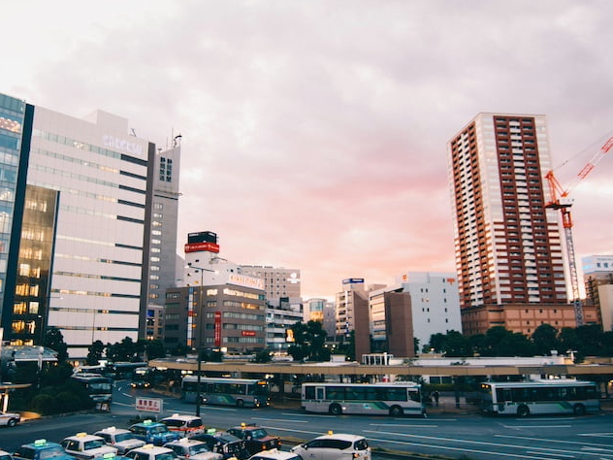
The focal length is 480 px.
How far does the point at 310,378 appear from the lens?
188ft

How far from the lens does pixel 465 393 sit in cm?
5905

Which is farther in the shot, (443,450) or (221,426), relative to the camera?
(221,426)

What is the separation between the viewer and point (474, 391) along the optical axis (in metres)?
59.2

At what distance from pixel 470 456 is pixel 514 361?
4761 centimetres

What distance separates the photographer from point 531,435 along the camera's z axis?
33919mm

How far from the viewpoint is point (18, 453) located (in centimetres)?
2293

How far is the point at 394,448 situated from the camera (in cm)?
2893

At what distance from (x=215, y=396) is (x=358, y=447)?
29.5 m

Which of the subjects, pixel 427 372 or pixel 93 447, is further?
pixel 427 372

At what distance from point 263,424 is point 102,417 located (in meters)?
15.1

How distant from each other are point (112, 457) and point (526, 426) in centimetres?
3089

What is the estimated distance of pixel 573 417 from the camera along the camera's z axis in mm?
41788

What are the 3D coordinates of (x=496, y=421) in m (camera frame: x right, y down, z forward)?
(15.35, 15.64, 39.93)

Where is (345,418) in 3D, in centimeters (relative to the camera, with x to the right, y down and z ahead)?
(336, 1649, 4186)

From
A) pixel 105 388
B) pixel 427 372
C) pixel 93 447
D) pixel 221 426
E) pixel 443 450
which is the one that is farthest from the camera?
pixel 105 388

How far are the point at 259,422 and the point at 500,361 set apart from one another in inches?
1737

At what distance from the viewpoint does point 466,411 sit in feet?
149

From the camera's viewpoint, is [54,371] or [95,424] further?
[54,371]

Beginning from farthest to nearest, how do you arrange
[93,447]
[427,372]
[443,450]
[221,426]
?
[427,372] → [221,426] → [443,450] → [93,447]

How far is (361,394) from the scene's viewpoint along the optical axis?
43.6 metres

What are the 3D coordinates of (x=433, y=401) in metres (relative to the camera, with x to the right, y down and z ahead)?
(13.47, 18.42, 52.16)

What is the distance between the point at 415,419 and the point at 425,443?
10.5 m
